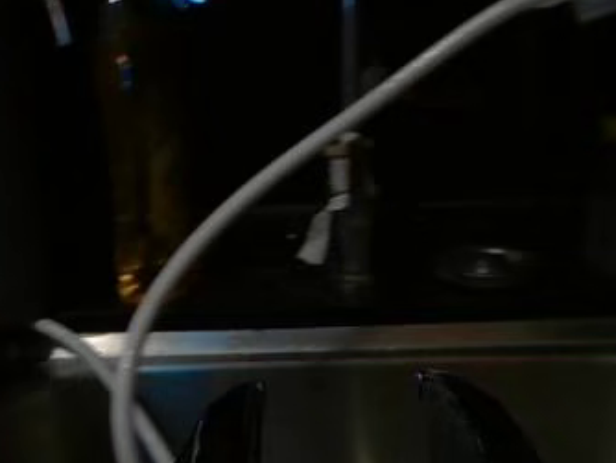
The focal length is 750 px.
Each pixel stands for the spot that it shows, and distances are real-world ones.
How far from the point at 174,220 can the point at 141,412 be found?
14.4cm

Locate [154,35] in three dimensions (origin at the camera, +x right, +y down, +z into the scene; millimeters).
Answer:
(-108, -136, 529)

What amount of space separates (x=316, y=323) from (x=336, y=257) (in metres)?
0.054

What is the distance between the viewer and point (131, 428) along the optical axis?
37.1 centimetres

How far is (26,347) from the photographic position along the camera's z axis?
0.533 meters

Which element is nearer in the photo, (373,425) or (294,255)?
(373,425)

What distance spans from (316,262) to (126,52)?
0.652 ft

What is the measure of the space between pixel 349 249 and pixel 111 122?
7.56 inches

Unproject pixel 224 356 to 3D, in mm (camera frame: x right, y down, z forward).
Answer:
(-60, 88, 518)

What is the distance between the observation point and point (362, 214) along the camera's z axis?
0.522 metres

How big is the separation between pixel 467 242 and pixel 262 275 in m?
0.165

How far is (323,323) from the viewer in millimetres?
530

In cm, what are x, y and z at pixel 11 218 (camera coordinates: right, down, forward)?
(-20.6, -0.9, 51.2)

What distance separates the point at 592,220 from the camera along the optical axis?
0.576m

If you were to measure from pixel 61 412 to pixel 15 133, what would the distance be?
19.2cm

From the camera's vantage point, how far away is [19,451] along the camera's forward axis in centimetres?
47.7

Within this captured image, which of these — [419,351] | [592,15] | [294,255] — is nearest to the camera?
[592,15]

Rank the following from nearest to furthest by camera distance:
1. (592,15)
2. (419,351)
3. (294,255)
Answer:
(592,15) → (419,351) → (294,255)

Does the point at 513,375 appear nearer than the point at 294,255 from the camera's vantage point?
Yes

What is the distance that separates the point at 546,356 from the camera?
1.640 feet

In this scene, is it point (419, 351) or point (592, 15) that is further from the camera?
point (419, 351)

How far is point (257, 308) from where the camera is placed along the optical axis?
553 mm

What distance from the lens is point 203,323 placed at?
0.542 metres
